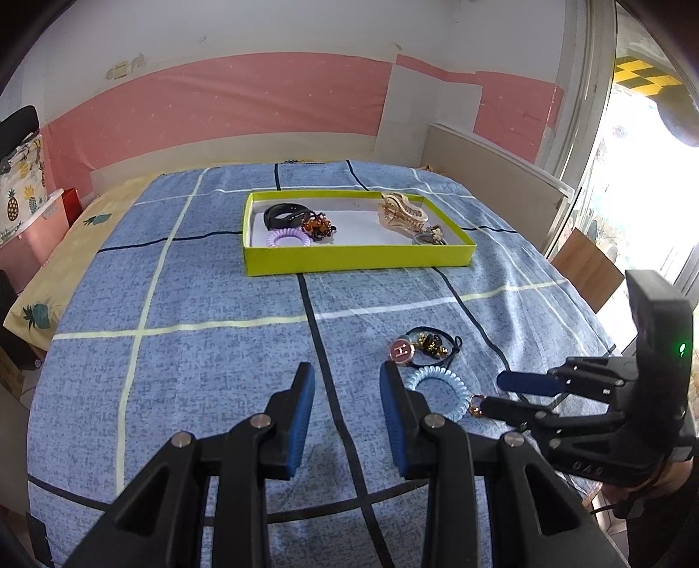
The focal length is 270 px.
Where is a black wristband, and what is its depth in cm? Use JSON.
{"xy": [280, 219], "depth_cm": 31.3}
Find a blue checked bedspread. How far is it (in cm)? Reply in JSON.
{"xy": [166, 342], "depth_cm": 18.7}
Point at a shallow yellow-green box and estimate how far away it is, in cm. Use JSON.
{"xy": [392, 253], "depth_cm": 28.3}
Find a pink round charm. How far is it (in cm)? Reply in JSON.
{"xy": [401, 351], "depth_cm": 20.7}
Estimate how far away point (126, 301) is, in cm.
20.9
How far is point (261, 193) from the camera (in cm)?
34.1
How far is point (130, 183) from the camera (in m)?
1.027
